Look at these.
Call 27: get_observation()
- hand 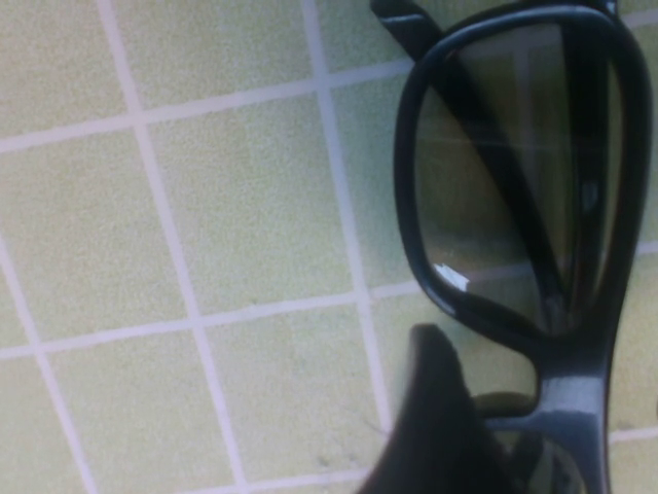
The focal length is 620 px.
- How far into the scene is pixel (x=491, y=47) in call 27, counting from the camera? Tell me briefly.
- Roughly 0.136 m from the viewpoint.
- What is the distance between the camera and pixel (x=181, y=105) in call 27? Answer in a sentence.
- Its depth is about 0.141 m.
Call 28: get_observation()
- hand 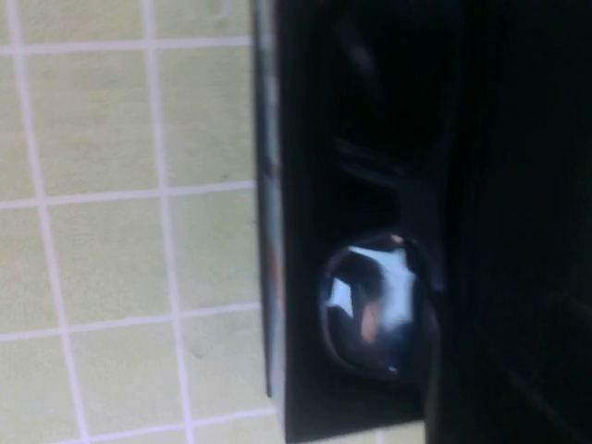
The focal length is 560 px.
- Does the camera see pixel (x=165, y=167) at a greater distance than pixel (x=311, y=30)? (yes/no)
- Yes.
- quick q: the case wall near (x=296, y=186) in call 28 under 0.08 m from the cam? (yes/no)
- No.
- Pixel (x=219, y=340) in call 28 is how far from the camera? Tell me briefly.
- Somewhere near 0.215 m.
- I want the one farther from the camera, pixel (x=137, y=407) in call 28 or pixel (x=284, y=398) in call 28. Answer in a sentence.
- The farther one is pixel (x=137, y=407) in call 28.
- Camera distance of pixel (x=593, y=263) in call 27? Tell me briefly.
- About 0.146 m from the camera.
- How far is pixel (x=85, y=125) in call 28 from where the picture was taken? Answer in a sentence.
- Its depth is about 0.182 m.
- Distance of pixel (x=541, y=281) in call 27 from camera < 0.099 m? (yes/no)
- No.
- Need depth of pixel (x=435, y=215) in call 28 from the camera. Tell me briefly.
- Around 0.183 m.
